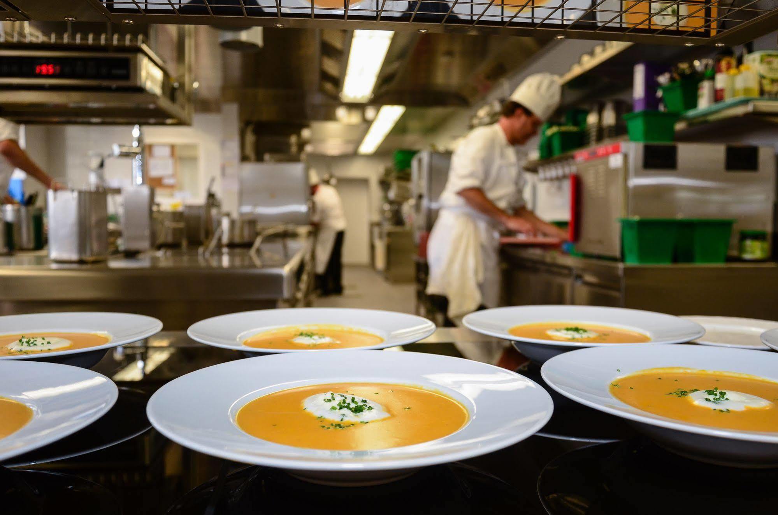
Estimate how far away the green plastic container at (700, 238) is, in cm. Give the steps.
Edge pixels: (675, 242), (730, 242)
Real span ≈ 23.9 cm
Span in the image = 730 - 675 = 55 px
Focal length ≈ 570 px
Depth = focal length * real span / span in the image = 570 * 23.9 / 55 = 247.7 cm
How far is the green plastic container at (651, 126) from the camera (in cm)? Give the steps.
Edge pixels: (624, 117), (678, 117)
Real span ≈ 26.3 cm
Span in the image = 678 - 624 = 54 px
Depth = focal length * real span / span in the image = 570 * 26.3 / 54 = 277.6 cm
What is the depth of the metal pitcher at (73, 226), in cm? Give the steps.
Edge pixels: (76, 189), (76, 262)
Real span ≈ 29.2 cm
Span in the image = 262 - 189 = 73 px
Depth = focal length * real span / span in the image = 570 * 29.2 / 73 = 228.0 cm
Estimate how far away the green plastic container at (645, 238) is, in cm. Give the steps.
Edge pixels: (621, 241), (676, 241)
Real span ≈ 23.8 cm
Span in the image = 676 - 621 = 55 px
Depth = focal length * real span / span in the image = 570 * 23.8 / 55 = 246.7 cm
